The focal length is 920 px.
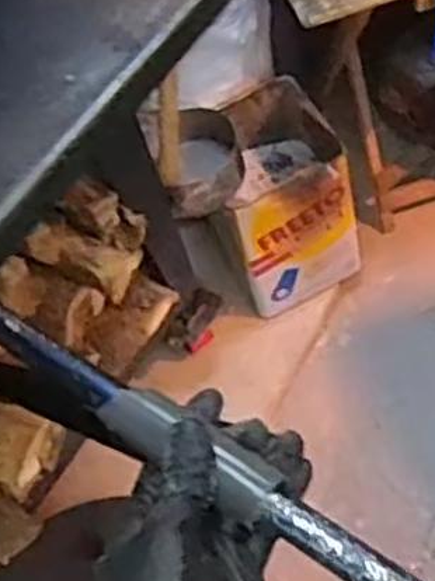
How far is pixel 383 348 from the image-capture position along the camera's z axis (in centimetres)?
172.8

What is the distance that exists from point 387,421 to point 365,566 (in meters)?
1.277

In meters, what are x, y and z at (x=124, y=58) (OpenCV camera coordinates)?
(-0.065, -0.163, 0.642)

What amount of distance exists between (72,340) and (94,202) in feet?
0.633

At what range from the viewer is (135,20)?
671 millimetres

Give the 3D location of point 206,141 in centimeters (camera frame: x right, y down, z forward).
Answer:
(-1.7, -23.6, 144.7)

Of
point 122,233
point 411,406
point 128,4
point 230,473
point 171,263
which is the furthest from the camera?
point 411,406

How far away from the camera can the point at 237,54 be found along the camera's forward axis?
1.605m

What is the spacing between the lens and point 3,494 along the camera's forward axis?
1.335m

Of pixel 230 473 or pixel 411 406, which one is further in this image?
pixel 411 406

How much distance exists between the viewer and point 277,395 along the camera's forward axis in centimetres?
179.1

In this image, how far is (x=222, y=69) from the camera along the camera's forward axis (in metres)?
1.608

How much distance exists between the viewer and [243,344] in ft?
5.789

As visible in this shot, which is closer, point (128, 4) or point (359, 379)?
point (128, 4)

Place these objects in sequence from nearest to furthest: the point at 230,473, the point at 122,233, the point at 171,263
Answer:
the point at 230,473 → the point at 122,233 → the point at 171,263

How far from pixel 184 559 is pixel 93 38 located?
1.325 feet

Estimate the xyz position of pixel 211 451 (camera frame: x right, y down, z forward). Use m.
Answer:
(-0.002, 0.074, 0.446)

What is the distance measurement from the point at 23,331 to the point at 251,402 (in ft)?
4.203

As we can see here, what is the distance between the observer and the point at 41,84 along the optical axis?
0.658 metres

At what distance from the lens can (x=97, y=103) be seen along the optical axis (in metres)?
0.611

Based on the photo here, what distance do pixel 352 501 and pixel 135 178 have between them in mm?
683

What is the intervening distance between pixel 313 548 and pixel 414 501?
48.84 inches

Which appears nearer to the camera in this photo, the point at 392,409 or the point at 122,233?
the point at 122,233
